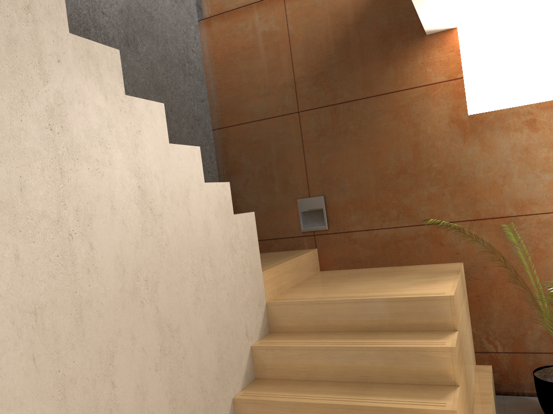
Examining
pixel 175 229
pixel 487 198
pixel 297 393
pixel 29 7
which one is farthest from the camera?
pixel 487 198

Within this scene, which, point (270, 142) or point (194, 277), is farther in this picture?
point (270, 142)

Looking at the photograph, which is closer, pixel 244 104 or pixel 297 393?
pixel 297 393

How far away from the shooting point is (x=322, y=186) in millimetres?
3695

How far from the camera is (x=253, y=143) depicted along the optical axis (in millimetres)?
3914

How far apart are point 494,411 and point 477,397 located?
0.13m

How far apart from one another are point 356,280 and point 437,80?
1489 mm

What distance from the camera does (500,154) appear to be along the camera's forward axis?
318 centimetres

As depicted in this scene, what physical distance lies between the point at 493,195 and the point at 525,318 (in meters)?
0.85

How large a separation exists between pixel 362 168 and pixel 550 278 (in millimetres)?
1438

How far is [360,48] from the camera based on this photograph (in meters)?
3.51

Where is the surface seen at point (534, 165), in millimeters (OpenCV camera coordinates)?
(1676, -271, 3105)

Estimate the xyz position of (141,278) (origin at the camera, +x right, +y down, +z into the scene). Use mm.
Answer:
(-527, 280, 1874)

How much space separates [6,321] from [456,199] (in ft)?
9.28

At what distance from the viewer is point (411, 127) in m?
3.40

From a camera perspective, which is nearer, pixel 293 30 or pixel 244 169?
pixel 293 30

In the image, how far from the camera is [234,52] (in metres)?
3.93

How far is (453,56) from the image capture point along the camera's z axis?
326 cm

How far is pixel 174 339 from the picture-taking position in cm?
202

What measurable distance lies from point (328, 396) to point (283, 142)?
6.90 ft

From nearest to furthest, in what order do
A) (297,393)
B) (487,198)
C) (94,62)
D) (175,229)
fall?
(94,62), (175,229), (297,393), (487,198)

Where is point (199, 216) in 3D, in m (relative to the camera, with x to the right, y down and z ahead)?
(-0.37, 0.05, 2.29)

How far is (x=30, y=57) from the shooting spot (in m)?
1.52
